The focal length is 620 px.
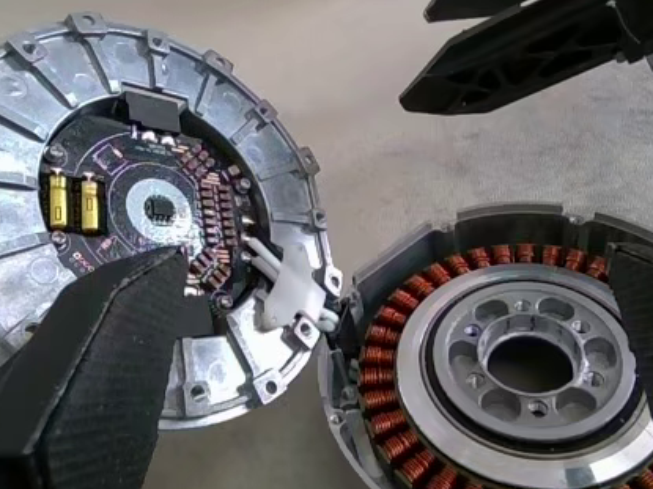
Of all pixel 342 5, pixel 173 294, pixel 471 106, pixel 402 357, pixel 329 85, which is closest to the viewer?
pixel 173 294

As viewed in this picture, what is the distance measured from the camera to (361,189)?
0.22 meters

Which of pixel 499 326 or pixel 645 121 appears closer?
pixel 499 326

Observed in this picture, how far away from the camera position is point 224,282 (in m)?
0.13

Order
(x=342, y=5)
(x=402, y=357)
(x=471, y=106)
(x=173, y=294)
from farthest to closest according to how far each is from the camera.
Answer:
(x=342, y=5)
(x=471, y=106)
(x=402, y=357)
(x=173, y=294)

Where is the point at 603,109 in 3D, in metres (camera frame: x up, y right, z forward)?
(0.054, 0.110, 0.243)

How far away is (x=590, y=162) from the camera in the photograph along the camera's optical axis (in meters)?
0.22

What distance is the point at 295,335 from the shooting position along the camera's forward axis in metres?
0.13

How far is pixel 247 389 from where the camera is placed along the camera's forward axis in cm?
11.8

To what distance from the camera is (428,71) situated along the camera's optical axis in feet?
0.66

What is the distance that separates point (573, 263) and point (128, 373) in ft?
0.36

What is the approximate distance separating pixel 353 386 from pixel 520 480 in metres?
0.04

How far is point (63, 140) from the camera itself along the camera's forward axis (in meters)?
0.11

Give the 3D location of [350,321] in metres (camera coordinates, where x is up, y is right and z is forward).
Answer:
(-0.018, 0.005, 0.144)

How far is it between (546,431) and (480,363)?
19 mm

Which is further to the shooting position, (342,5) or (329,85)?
(342,5)

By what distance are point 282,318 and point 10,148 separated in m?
0.06

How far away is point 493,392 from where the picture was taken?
125mm

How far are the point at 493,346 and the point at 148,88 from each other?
9.3 centimetres

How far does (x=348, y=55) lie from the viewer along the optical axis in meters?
0.31

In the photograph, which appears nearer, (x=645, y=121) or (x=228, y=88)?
(x=228, y=88)

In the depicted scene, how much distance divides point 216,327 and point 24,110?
0.175 ft

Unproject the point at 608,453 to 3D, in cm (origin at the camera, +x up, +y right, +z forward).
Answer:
(-3.8, 5.1, 11.4)
